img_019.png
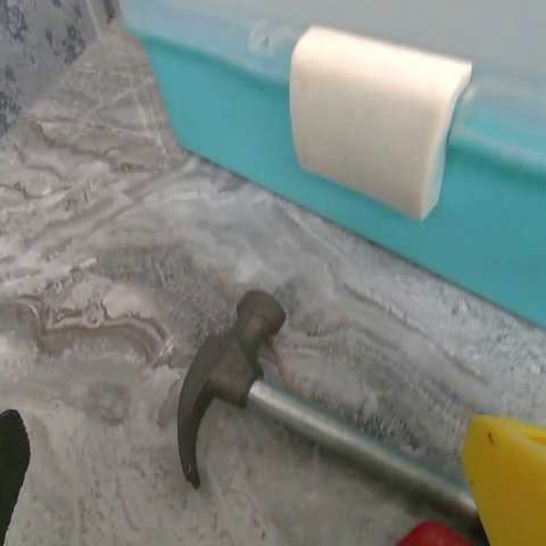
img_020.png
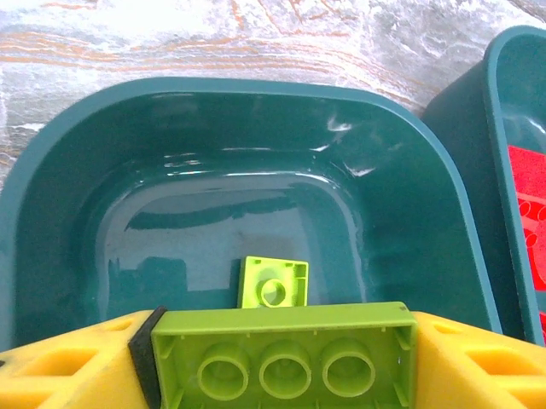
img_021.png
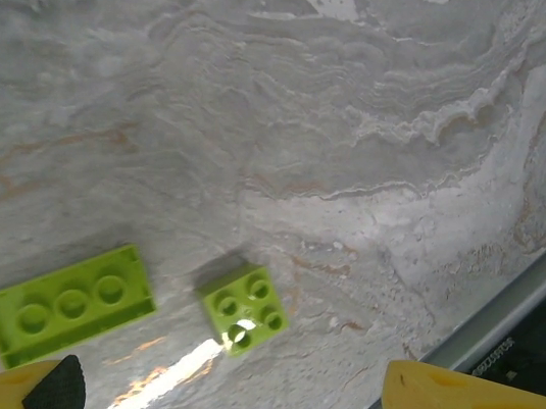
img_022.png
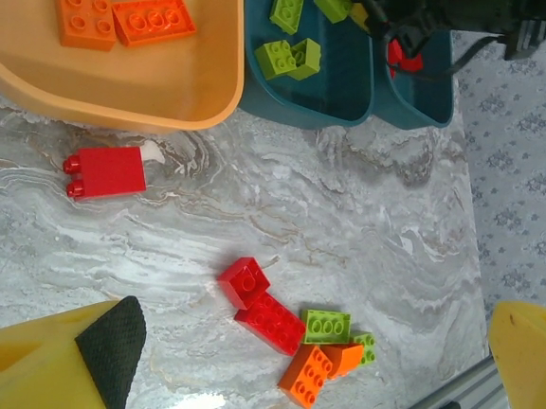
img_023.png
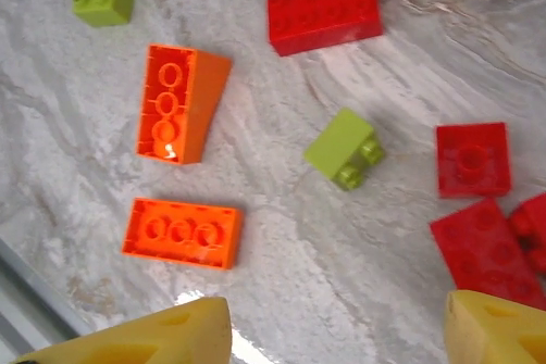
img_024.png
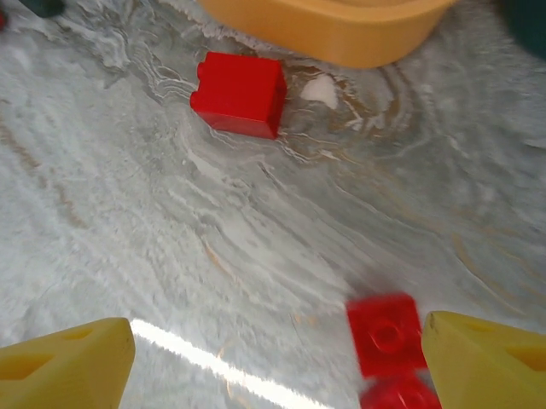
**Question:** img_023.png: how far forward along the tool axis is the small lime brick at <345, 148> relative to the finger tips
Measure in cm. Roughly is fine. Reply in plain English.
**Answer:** Looking down the gripper's axis, the fingertips are behind the small lime brick at <345, 148> by 11 cm.

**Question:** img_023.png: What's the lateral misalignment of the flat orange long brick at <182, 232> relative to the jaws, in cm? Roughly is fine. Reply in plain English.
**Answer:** I need to move sideways to line up with the flat orange long brick at <182, 232>, and the move is 8 cm to the left.

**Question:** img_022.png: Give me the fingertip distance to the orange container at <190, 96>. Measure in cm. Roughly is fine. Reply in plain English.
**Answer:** The separation between the fingertips and the orange container at <190, 96> measures 26 cm.

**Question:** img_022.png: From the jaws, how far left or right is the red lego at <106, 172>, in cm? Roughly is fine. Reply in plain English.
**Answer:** The arm's lateral step to align the jaws with the red lego at <106, 172> is 13 cm to the left.

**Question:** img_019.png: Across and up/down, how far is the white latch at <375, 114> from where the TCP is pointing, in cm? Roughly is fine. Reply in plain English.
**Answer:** The alignment correction needed for the white latch at <375, 114> in the end effector's frame is 4 cm to the right and 6 cm up.

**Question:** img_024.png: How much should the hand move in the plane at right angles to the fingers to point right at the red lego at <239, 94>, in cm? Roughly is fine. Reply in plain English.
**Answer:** The horizontal and vertical correction to target the red lego at <239, 94> is 2 cm to the left and 5 cm up.

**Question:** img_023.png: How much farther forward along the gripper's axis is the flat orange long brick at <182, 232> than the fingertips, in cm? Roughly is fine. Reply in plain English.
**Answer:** Along the tool axis, the flat orange long brick at <182, 232> sits beyond the tool tip by 12 cm.

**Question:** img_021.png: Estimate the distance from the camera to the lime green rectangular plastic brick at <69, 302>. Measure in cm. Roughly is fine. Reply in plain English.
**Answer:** Measured from the camera, the lime green rectangular plastic brick at <69, 302> is 16 cm away.

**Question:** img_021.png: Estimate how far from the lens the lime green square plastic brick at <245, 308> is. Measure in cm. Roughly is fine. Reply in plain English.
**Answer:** Relative to the camera, the lime green square plastic brick at <245, 308> sits at a depth of 18 cm.

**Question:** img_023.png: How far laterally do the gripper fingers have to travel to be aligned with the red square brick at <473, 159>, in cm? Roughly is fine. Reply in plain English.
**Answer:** Seen from the wrist camera, the red square brick at <473, 159> is offset from the fingertips by 6 cm to the right.

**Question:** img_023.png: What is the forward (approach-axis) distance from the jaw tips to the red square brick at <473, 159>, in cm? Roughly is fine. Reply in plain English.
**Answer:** The approach-axis offset between the TCP and the red square brick at <473, 159> is 10 cm.

